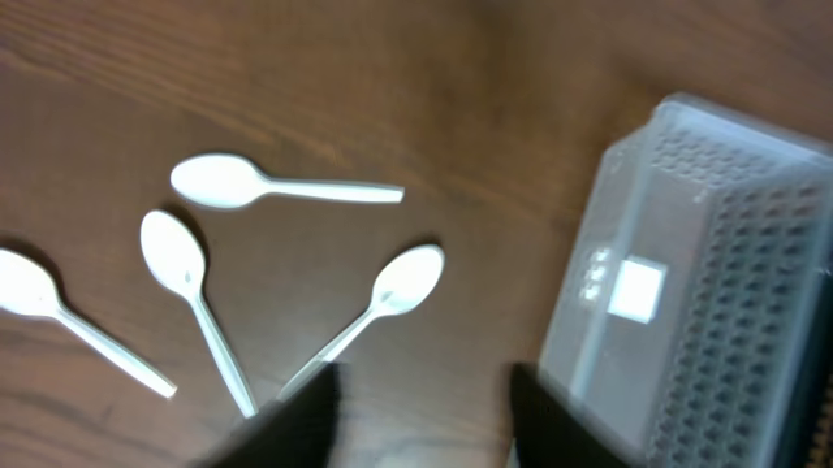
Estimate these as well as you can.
Taken left-right from the claw, the white plastic spoon at (218, 180) is located 0.150 metres to the left.
The white plastic spoon at (218, 180) is at a depth of 0.314 metres.
